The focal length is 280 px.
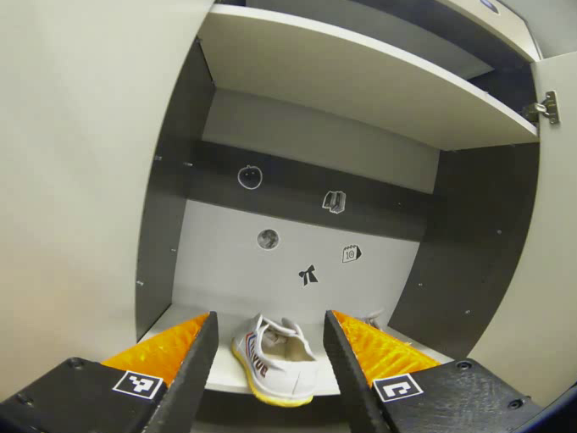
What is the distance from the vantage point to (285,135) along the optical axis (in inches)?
17.59

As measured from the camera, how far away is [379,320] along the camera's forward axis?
0.545 m

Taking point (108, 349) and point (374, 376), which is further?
point (108, 349)

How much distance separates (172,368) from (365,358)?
0.268 feet

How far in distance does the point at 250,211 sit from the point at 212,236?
0.276ft

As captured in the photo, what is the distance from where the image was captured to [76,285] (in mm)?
141

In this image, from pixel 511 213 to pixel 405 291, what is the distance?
30.2cm

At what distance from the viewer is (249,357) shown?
250 mm

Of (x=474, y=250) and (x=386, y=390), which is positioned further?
(x=474, y=250)

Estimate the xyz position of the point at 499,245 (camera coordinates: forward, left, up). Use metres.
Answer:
(0.321, -0.322, -0.057)

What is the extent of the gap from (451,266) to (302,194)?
311mm

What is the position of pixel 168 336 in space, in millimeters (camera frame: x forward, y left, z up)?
(117, 61, -71)

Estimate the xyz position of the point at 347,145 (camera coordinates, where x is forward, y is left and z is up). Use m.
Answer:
(0.470, -0.109, 0.146)

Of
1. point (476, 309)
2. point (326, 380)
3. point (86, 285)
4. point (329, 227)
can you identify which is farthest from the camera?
point (329, 227)

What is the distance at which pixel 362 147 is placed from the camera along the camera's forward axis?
0.476 metres

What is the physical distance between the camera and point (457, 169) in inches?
17.84

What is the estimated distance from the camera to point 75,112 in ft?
0.348

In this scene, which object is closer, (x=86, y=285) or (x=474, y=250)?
(x=86, y=285)

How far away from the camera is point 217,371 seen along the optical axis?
251 mm

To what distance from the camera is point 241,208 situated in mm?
450

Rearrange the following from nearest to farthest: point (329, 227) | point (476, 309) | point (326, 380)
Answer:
point (326, 380), point (476, 309), point (329, 227)

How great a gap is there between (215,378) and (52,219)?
23.9 cm

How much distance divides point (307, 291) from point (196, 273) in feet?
0.697
